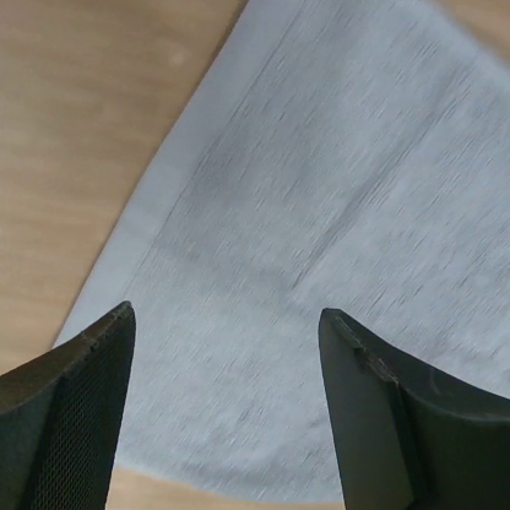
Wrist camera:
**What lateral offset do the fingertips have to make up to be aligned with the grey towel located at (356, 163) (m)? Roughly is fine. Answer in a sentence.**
Taken left-right from the claw, the grey towel located at (356, 163) is located 0.05 metres to the right.

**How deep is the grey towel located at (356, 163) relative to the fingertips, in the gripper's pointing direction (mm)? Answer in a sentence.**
Along the tool axis, the grey towel located at (356, 163) sits beyond the tool tip by 67 millimetres.

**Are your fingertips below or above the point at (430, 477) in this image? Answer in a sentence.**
The fingertips appear above the point at (430, 477) in the image.

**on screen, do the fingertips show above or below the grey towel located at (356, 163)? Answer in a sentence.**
The fingertips appear below the grey towel located at (356, 163) in the picture.

